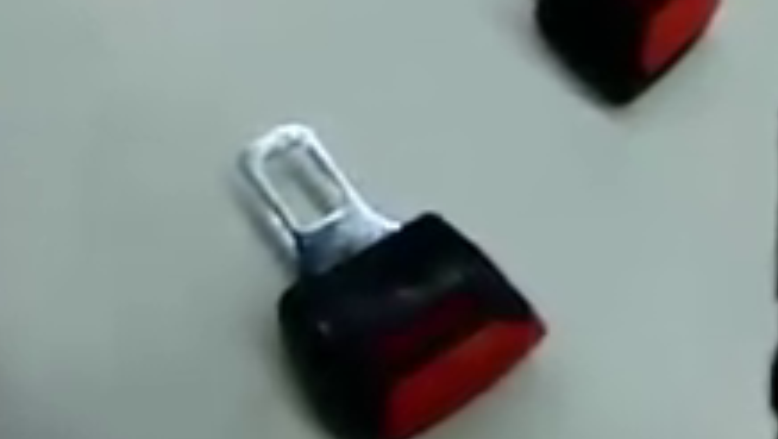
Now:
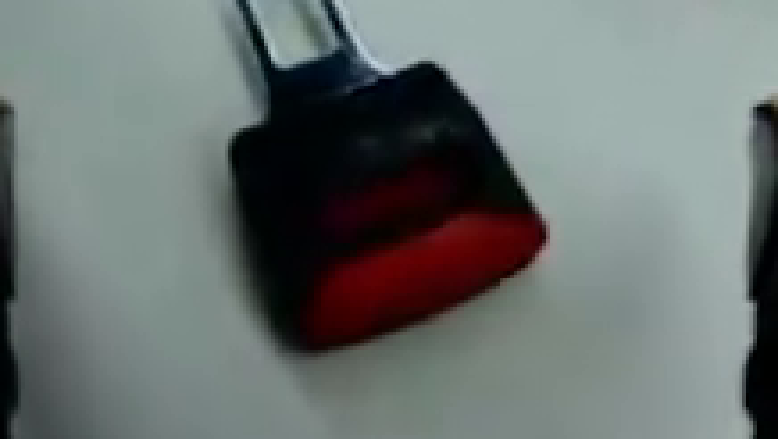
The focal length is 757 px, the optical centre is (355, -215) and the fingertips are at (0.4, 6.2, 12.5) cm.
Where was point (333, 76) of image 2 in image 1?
[348, 236]
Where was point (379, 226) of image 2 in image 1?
[422, 348]
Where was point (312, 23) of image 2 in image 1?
[318, 191]
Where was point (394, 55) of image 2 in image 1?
[397, 210]
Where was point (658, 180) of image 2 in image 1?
[618, 278]
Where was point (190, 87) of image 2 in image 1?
[220, 258]
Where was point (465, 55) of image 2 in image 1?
[450, 199]
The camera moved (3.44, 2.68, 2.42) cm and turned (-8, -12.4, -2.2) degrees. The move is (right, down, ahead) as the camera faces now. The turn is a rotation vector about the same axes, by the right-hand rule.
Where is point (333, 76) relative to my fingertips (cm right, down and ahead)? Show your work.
Same point in image 1: (348, 236)
Lens distortion: noticeable, but triangulation still works here
Without the rotation = (348, 236) rotated by (8, 12.4, 2.2) degrees = (494, 112)
Disparity in x = 494 − 333 = 161 px
Pixels from centre = 494 − 355 = 139 px
Depth = (focal length × move right − pixels from centre × move ahead) / disparity = (757 × 3.44 − 139 × 2.42) / 161 = (2604.08 − 336.38) / 161 = 2267.7 / 161 = 14.1 cm
Right of the camera ≈ -0.4 cm
Down from the camera ≈ 5.7 cm
From the fingertips = (right, down, depth) − fingertips = (-0.4, 5.7, 14.1) − (0.4, 6.2, 12.5) = (-0.8, -0.5, 1.6) cm
Between the fingers? maybe
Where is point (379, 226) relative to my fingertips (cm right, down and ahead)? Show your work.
Same point in image 1: (422, 348)
Lens distortion: noticeable, but triangulation still works here
Without the rotation = (422, 348) rotated by (8, 12.4, 2.2) degrees = (560, 221)
Disparity in x = 560 − 379 = 181 px
Pixels from centre = 560 − 355 = 205 px
Depth = (focal length × move right − pixels from centre × move ahead) / disparity = (757 × 3.44 − 205 × 2.42) / 181 = (2604.08 − 496.1) / 181 = 2107.98 / 181 = 11.6 cm
Right of the camera ≈ 0.4 cm
Down from the camera ≈ 7.7 cm
From the fingertips = (right, down, depth) − fingertips = (0.4, 7.7, 11.6) − (0.4, 6.2, 12.5) = (0.0, 1.5, -0.9) cm
Between the fingers? maybe
